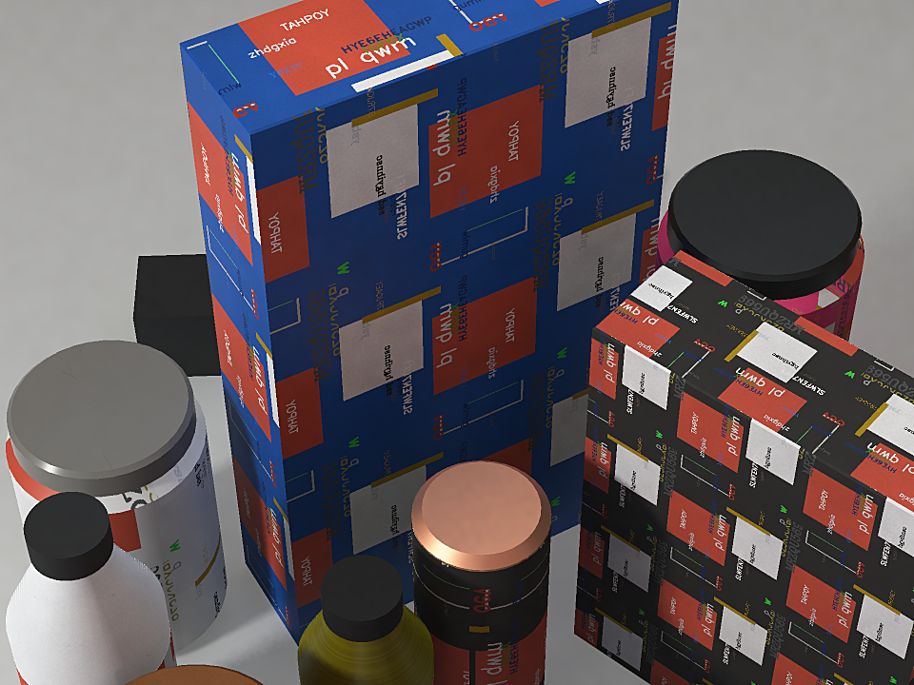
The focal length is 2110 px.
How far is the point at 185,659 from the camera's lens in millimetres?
908

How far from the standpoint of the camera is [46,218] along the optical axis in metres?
1.10

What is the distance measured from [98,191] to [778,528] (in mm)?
483

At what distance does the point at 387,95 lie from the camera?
0.72 metres

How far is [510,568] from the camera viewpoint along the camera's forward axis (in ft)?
2.56

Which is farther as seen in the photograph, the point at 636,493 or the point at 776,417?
the point at 636,493

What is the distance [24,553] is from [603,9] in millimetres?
384

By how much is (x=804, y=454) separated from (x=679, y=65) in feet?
1.60

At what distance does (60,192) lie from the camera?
3.651 ft

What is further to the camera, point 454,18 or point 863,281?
point 863,281

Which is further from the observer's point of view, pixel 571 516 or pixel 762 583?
pixel 571 516

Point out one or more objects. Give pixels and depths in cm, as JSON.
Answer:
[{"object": "box", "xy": [416, 252], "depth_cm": 77.7}, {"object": "cube", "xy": [177, 311], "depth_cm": 99.3}]

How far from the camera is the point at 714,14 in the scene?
3.985ft

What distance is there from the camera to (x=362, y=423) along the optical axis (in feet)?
2.71

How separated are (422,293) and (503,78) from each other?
9.6 cm

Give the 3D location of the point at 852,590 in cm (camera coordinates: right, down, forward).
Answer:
(14.3, 9.0, 76.2)

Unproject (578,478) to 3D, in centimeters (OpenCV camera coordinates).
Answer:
(5.4, 6.0, 93.1)

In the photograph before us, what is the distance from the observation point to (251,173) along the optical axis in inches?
27.94
